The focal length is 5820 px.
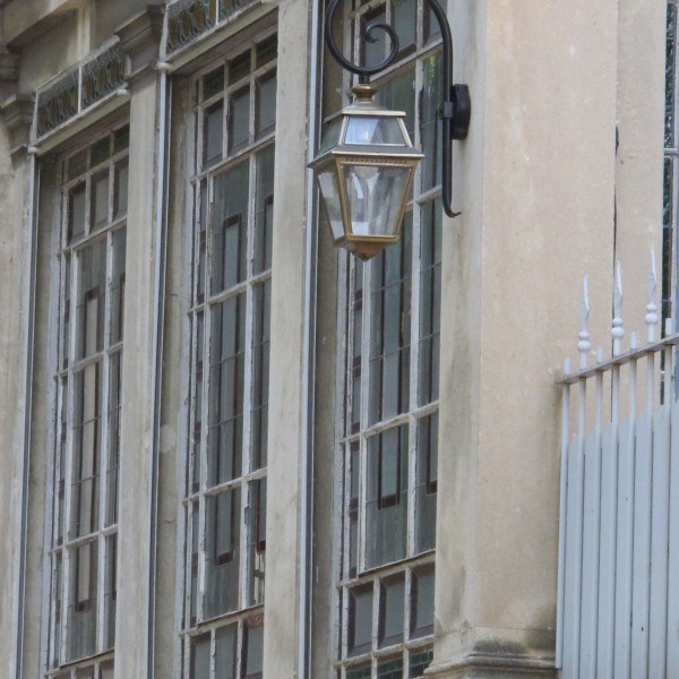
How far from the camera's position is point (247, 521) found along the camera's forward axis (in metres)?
25.3

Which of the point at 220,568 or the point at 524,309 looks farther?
the point at 220,568

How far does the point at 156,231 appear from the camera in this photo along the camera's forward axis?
1070 inches

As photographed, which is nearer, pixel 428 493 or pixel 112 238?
pixel 428 493

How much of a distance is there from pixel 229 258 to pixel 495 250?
629 centimetres

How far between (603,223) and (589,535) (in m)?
1.50

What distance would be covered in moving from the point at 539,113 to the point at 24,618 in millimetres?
9519

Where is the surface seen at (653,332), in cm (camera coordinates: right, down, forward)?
(101, -2, 1877)

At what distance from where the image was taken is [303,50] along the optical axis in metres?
24.4

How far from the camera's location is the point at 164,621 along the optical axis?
26.5m

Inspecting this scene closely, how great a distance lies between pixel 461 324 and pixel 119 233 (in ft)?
27.6

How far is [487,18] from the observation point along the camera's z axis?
2053cm

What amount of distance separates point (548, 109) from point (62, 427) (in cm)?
960

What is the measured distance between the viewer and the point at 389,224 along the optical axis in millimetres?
20000

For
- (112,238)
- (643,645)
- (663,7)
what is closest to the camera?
(643,645)

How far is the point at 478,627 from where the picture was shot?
19.7m

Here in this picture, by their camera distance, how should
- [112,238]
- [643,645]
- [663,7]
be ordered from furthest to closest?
[112,238] > [663,7] > [643,645]

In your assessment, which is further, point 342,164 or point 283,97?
point 283,97

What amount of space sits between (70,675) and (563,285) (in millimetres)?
8981

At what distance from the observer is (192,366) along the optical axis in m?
26.9

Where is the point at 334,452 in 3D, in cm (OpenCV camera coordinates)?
(-2, 46, 2372)

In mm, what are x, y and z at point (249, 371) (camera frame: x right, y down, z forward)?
(-394, 141, 25516)

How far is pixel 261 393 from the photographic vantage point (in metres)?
25.3
